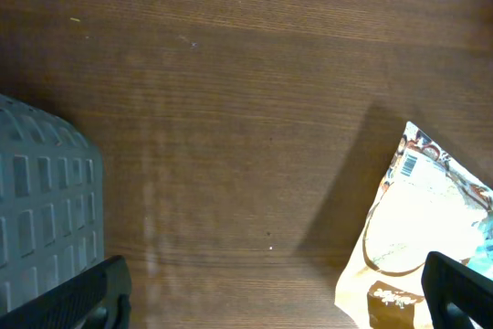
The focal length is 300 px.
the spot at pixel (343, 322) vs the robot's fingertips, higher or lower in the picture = lower
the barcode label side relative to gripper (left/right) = right
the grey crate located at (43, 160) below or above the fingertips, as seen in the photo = above
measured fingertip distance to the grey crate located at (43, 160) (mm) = 211
